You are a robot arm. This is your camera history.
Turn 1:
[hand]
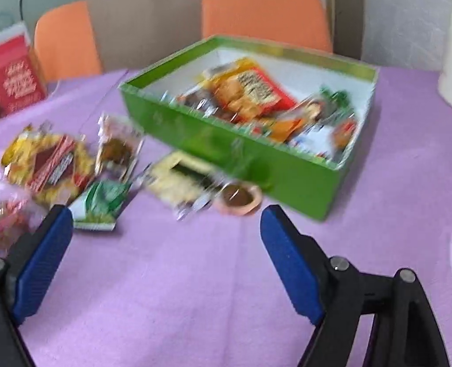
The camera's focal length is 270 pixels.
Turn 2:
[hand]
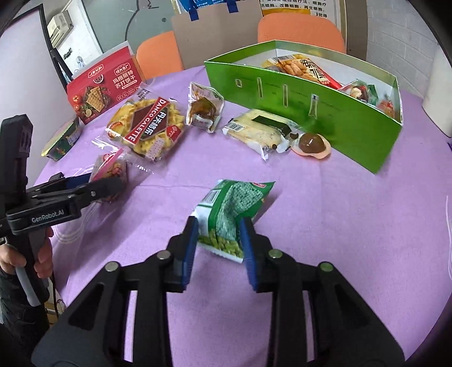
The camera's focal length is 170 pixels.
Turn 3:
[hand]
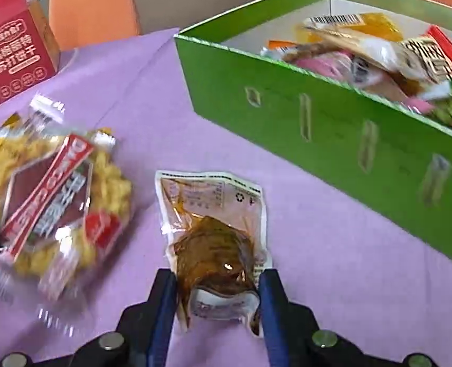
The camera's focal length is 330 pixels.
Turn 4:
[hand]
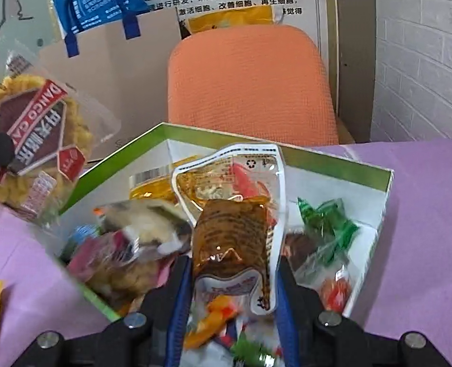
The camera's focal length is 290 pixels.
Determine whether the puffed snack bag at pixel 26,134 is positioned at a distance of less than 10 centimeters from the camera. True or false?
False
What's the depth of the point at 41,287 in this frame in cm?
The range from the camera to the point at 41,287 is 25 centimeters.
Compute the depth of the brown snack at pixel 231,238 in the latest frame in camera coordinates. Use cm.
Relative to the camera, the brown snack at pixel 231,238 in the latest frame sits at a depth of 11 centimeters.
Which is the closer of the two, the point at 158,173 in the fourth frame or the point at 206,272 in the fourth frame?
Of the two, the point at 158,173 in the fourth frame and the point at 206,272 in the fourth frame, the one nearest the camera is the point at 206,272 in the fourth frame.
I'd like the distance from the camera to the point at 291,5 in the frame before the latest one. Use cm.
The camera depth at the point at 291,5 in the frame before the latest one is 27 centimeters.
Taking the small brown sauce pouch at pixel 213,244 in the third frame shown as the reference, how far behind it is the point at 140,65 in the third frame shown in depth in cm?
Measured from the camera, the point at 140,65 in the third frame shown sits behind the small brown sauce pouch at pixel 213,244 in the third frame shown by 21 centimeters.
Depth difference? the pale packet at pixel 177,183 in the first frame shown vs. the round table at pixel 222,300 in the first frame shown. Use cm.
The difference in camera distance, the pale packet at pixel 177,183 in the first frame shown minus the round table at pixel 222,300 in the first frame shown, is 7 centimeters.
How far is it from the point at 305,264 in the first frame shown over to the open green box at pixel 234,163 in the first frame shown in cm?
The direct distance between the point at 305,264 in the first frame shown and the open green box at pixel 234,163 in the first frame shown works out to 18 centimeters.
